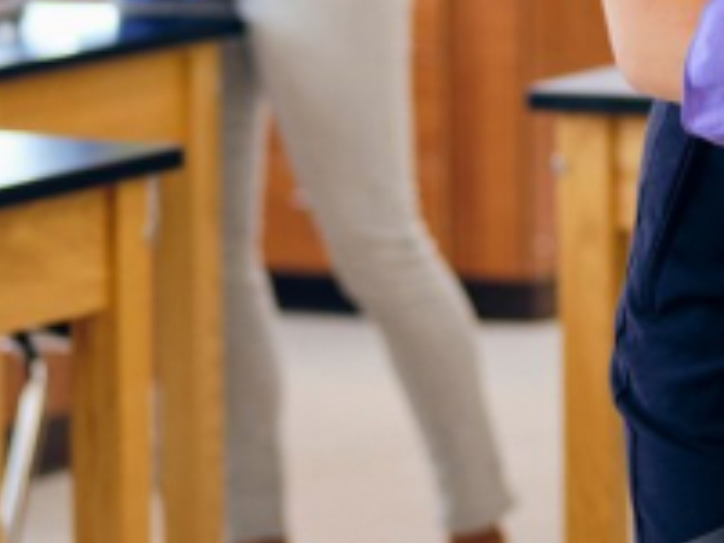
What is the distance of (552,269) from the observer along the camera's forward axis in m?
6.04

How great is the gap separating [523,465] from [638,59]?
3.09 m

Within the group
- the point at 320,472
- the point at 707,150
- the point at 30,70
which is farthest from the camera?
the point at 320,472

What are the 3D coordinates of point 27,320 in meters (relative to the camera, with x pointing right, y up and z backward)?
(-0.27, -0.04, -2.97)

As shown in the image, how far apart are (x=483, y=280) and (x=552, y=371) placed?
0.48 meters

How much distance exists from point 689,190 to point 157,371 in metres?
2.27

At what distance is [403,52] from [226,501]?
54 centimetres

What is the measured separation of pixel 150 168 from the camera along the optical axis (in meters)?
3.02

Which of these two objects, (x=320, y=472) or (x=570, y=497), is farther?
(x=320, y=472)

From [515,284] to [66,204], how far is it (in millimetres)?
3083

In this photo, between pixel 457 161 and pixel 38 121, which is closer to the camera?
pixel 38 121

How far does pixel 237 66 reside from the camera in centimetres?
402

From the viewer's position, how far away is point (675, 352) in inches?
78.1

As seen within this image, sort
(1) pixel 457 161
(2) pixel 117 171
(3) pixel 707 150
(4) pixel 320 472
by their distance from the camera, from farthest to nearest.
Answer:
(1) pixel 457 161, (4) pixel 320 472, (2) pixel 117 171, (3) pixel 707 150

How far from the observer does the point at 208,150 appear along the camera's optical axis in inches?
156

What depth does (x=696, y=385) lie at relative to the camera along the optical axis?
1967 millimetres

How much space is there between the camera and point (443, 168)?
602 centimetres

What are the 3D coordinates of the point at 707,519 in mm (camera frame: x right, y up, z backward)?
(189, -136, -1979)

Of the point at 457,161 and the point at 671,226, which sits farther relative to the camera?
the point at 457,161

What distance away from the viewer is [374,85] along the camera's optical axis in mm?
3918

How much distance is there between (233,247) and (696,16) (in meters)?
2.20

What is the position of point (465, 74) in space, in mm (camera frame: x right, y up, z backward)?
(171, 327, -5992)

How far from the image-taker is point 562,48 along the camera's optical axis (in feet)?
19.7
